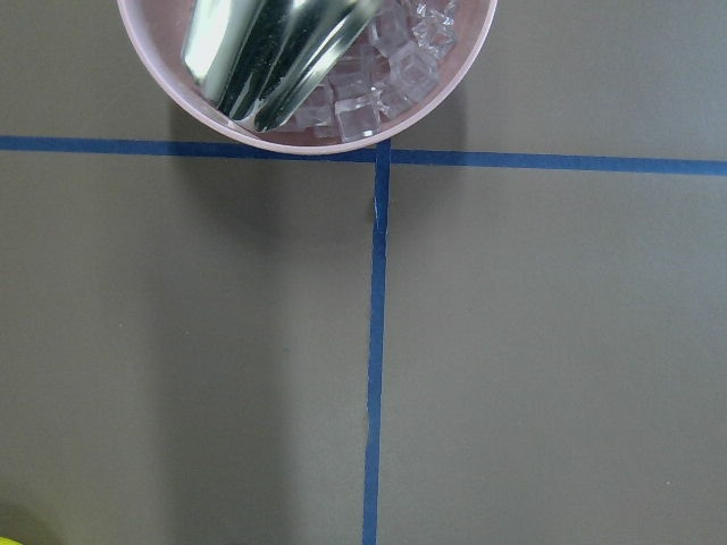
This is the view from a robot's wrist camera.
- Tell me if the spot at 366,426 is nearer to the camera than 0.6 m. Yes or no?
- Yes.
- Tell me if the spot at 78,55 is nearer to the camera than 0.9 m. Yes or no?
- Yes.
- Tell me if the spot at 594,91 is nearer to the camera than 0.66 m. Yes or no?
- Yes.
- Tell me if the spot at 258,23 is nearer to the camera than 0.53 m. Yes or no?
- Yes.
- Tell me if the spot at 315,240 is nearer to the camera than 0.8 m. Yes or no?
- Yes.
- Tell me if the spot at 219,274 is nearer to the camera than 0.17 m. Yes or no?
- No.
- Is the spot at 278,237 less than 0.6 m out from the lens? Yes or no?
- Yes.
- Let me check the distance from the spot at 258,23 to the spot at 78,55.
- 0.158 m.
